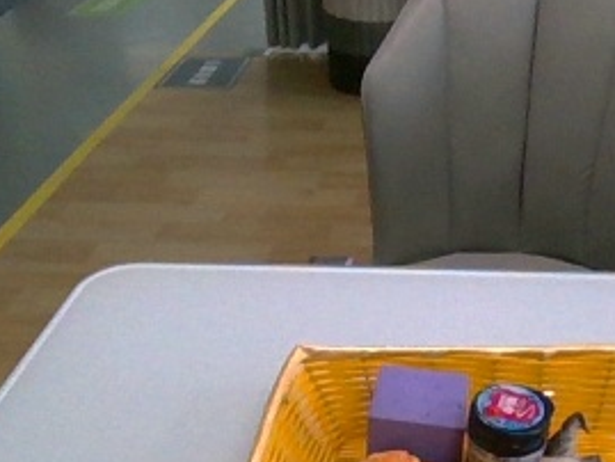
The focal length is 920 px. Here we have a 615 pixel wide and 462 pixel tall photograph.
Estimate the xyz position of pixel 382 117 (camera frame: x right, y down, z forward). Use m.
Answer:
(0.100, -0.144, 1.196)

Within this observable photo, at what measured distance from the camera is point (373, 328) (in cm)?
76.6

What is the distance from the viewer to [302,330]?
77.0 cm

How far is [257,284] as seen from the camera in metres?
0.852

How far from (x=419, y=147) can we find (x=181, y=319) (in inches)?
21.05

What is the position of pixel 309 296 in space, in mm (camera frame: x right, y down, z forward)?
(3, 59, 824)

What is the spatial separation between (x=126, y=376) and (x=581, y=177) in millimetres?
713

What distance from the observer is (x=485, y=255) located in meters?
1.320

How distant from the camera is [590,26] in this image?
1.125m

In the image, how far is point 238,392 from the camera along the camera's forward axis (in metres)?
0.695

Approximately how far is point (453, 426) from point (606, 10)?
2.489 feet

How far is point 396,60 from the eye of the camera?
3.847 ft

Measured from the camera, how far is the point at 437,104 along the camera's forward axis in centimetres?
121.5

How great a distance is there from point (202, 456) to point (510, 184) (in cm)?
74.6

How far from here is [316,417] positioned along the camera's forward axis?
0.596m

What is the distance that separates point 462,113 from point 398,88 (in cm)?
10.0

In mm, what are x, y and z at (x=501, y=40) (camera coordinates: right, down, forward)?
(250, -244, 1179)

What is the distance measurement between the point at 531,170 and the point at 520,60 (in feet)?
0.488
